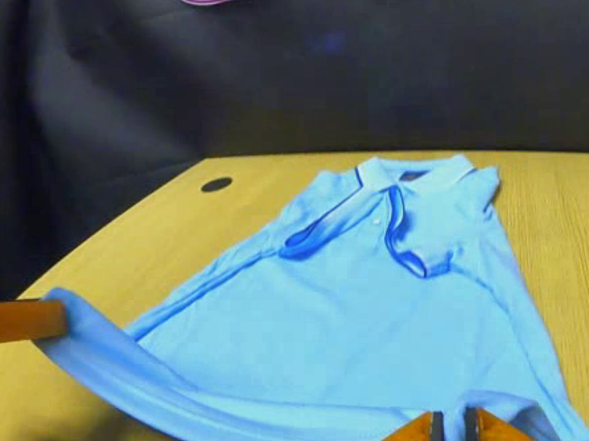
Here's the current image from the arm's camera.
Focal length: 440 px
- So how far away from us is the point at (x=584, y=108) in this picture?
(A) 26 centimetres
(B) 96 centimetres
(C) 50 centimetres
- C
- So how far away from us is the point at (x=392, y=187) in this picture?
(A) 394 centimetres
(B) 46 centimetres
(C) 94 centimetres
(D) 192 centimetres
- B
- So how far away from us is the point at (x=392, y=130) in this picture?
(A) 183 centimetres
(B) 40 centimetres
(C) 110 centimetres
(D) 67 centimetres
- D
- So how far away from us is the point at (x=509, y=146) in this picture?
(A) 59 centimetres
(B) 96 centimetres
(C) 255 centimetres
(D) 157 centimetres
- A
